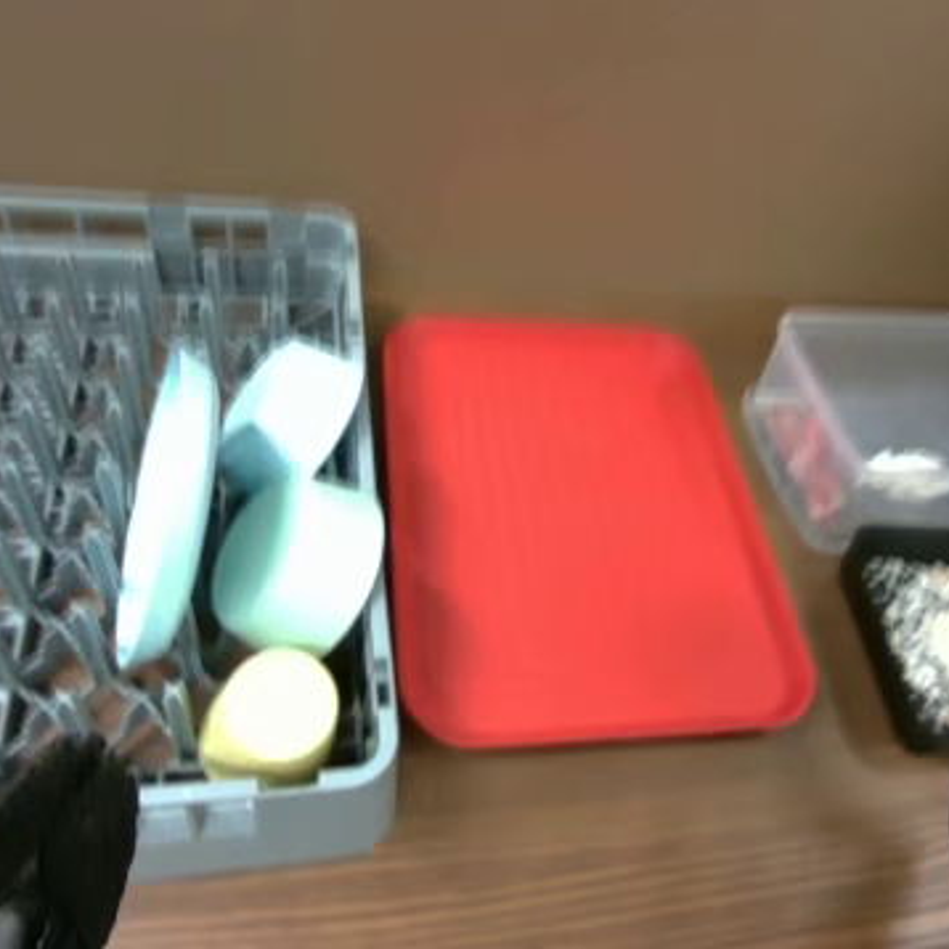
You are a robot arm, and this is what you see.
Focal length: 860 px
The camera depth at the cup is 43.8 cm.
For the cup, the width is 6.8 cm.
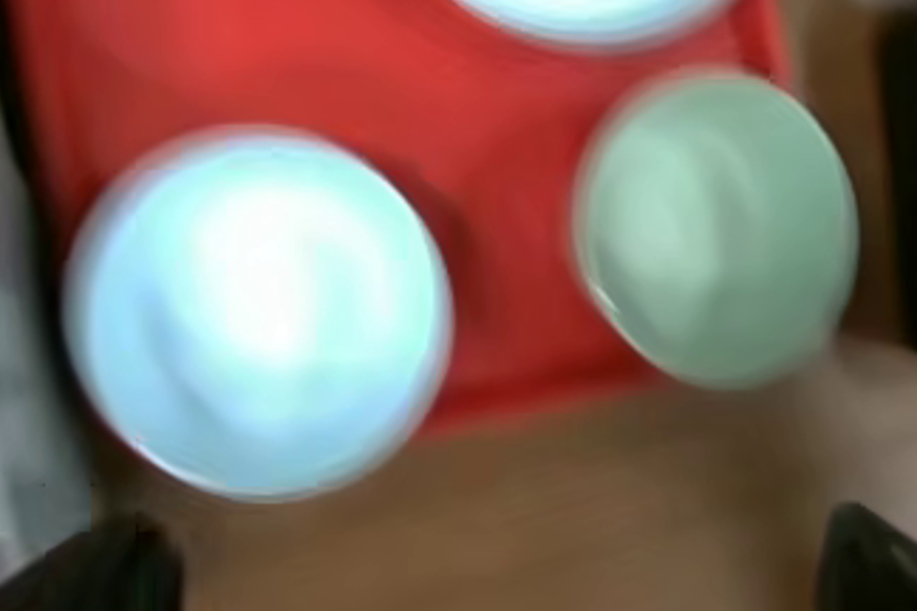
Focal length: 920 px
The camera depth at the pale blue bowl located at [258, 309] is 33.8 cm.
For the mint bowl located at [717, 227], the width is 11.4 cm.
